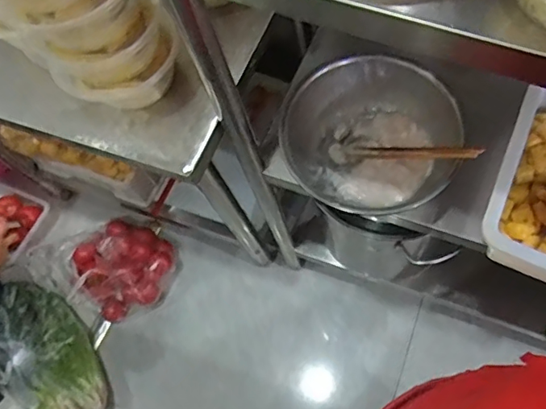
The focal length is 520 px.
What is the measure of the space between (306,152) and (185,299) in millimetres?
769

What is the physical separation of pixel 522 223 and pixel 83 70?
0.660 metres

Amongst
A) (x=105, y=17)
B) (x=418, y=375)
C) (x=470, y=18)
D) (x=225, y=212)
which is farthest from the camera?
(x=418, y=375)

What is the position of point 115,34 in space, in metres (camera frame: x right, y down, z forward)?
(-0.183, -0.204, 0.652)

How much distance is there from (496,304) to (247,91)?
36.39 inches

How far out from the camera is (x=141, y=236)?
1.593 metres

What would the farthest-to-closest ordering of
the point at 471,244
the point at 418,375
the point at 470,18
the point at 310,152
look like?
1. the point at 418,375
2. the point at 310,152
3. the point at 471,244
4. the point at 470,18

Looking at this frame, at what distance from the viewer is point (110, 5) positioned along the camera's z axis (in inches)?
24.80

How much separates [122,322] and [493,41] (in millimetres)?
1389

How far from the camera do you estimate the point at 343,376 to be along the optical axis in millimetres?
1405

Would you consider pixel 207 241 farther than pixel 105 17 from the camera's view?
Yes

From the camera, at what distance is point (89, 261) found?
5.245ft

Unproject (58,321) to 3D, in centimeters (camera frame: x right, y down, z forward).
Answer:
(-56.7, 31.6, 153.5)

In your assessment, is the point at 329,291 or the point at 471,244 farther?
the point at 329,291

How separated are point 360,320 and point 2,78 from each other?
3.323 ft

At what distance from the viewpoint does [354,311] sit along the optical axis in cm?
145.3

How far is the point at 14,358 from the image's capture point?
1.473 meters

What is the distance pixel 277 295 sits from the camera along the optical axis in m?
1.492

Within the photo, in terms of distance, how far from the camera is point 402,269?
124.5 cm

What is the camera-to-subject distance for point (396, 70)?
85.8 cm

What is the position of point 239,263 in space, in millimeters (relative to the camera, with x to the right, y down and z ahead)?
(-90, 171, 1548)

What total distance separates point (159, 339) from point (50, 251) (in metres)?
0.415

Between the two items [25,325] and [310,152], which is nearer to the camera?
[310,152]
